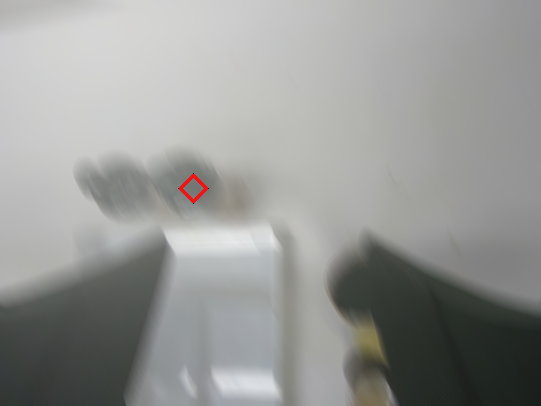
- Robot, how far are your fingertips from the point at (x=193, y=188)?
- 7.0 inches in a straight line.
